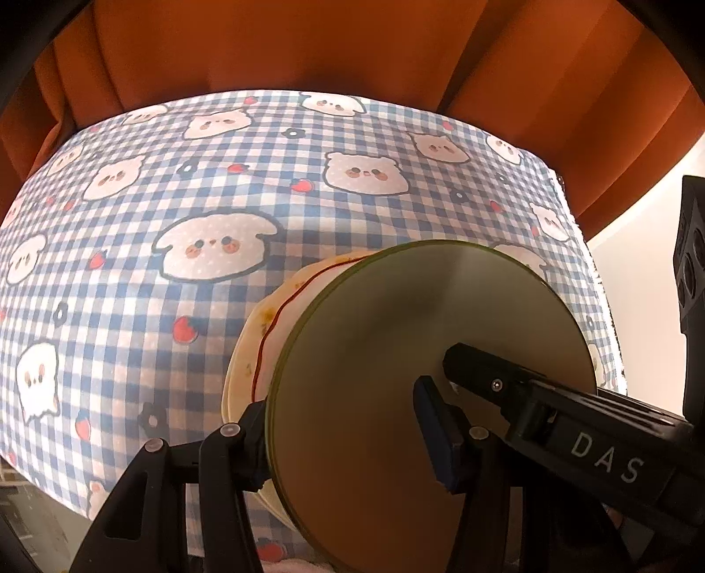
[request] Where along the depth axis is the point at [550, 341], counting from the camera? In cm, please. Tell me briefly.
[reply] 9.3 cm from the camera.
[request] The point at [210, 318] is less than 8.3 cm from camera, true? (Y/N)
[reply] N
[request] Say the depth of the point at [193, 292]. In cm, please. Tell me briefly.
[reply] Approximately 19.3 cm.
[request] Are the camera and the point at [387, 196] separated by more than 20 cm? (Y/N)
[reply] Y
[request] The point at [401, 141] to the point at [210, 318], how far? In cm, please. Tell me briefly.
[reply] Around 34.2 cm.
